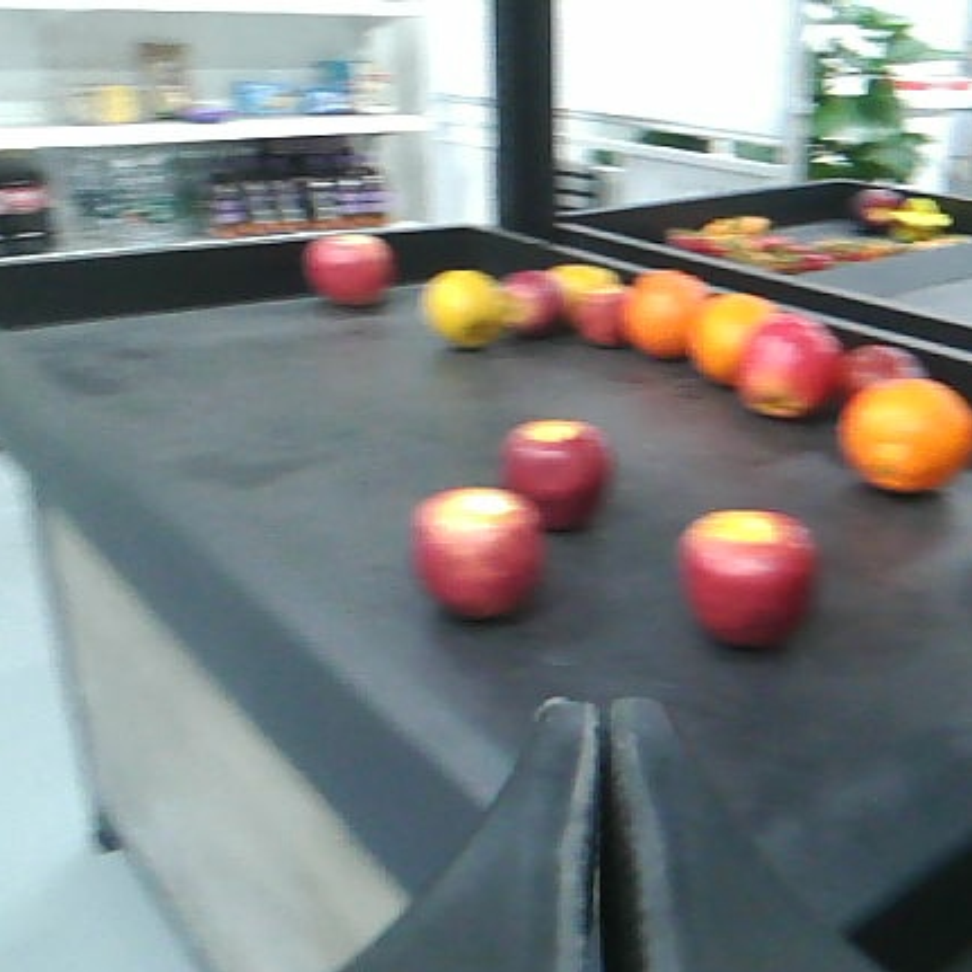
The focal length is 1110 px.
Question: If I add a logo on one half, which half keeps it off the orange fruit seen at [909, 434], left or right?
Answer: left

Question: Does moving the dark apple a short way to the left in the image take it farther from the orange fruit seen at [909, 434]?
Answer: yes

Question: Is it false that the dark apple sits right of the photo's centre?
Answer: no

